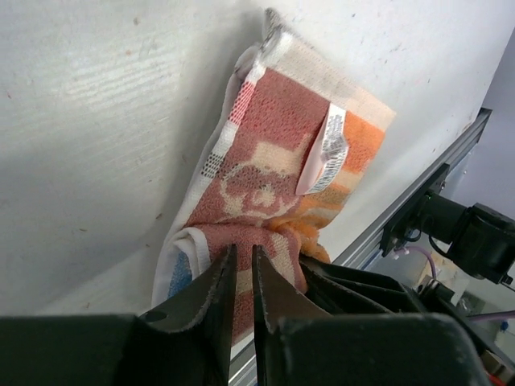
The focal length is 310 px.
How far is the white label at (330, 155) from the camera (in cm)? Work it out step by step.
Real span ≈ 4.5 cm
Edge pixels: (322, 189), (342, 108)
Span in pixels = √((342 − 322)² + (189 − 108)²) = 83 px
Depth = focal length × real span / span in pixels = 310 × 4.5 / 83 = 16.8 cm
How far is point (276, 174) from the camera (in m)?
0.156
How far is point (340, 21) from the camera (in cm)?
17.8
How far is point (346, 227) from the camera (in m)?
0.335
